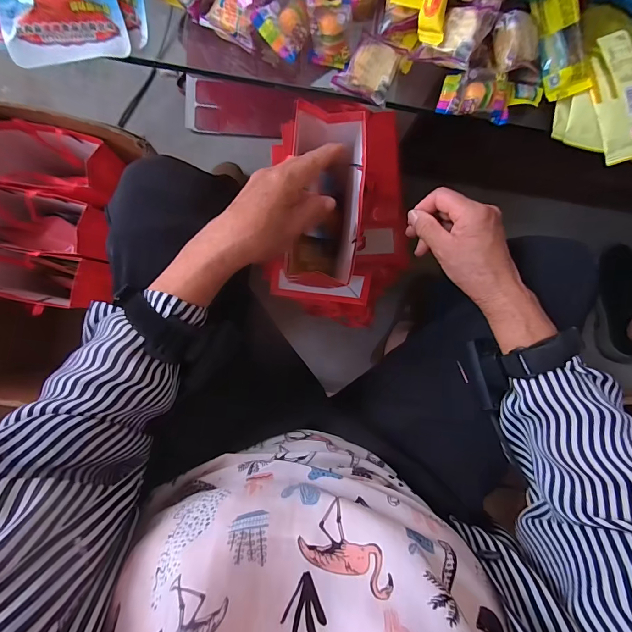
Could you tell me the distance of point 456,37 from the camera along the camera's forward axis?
30.2 cm

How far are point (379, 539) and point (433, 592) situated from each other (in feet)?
0.131

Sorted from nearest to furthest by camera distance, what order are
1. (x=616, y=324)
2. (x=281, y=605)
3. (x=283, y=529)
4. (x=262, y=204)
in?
1. (x=281, y=605)
2. (x=283, y=529)
3. (x=262, y=204)
4. (x=616, y=324)

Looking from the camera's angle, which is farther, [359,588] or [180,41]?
[180,41]

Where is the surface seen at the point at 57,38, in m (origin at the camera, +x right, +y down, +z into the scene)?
(-0.228, -0.244, 0.309)

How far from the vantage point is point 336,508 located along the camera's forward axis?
24.3cm

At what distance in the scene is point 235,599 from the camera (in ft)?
0.606

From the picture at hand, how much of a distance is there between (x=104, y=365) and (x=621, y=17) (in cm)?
55.6

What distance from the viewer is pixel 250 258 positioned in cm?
28.9

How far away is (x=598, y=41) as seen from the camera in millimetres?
335

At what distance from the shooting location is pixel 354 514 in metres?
0.239

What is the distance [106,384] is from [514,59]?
1.429 ft

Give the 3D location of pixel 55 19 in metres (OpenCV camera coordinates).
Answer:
(-0.224, -0.255, 0.302)

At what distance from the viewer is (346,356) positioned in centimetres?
74.1

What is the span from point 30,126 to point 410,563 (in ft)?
2.323

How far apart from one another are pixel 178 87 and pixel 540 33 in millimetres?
732

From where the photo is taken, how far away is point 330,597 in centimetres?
20.2

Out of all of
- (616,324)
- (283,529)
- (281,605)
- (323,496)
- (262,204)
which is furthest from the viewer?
(616,324)

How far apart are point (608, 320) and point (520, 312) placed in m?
0.657

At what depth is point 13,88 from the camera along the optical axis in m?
0.809

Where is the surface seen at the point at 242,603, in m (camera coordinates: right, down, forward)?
(-0.039, 0.152, 0.186)

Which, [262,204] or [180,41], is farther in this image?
[180,41]

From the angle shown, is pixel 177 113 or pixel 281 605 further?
pixel 177 113
